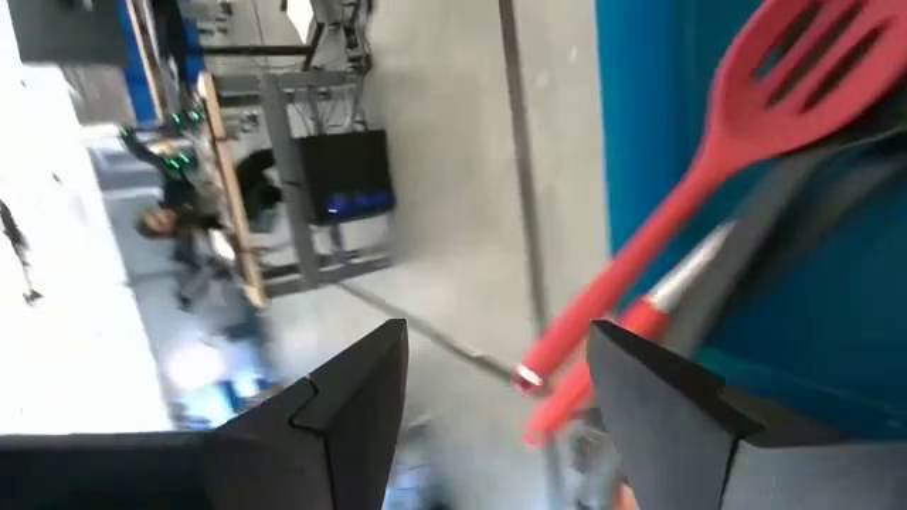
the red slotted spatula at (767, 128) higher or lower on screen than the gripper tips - higher
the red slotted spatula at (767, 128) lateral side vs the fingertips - right
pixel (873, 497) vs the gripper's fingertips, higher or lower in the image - lower
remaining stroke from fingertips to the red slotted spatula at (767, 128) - 108 mm
